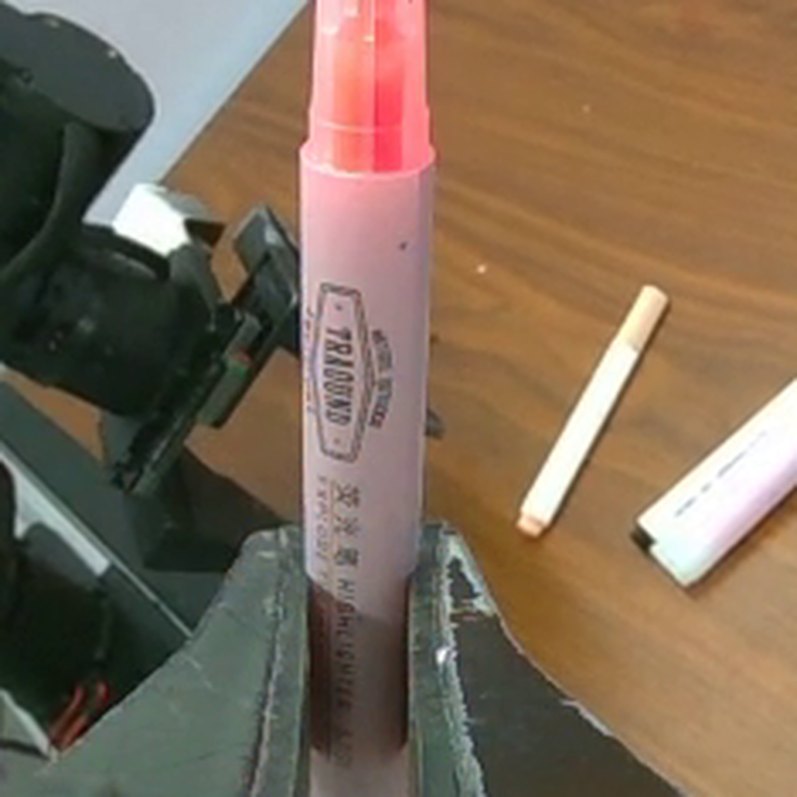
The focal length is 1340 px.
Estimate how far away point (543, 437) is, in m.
0.586
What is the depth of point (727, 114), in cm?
62.7
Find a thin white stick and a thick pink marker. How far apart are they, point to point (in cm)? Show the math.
Thin white stick: pixel (614, 366), depth ≈ 57.5 cm
Thick pink marker: pixel (366, 158), depth ≈ 10.7 cm
Difference across the image ≈ 10.4 cm
Depth difference = 57.5 − 10.7 = 46.8 cm
Distance = √(difference across the image² + depth difference²) = √(10.4² + 46.8²) = 47.9 cm
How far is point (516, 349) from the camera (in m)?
0.623
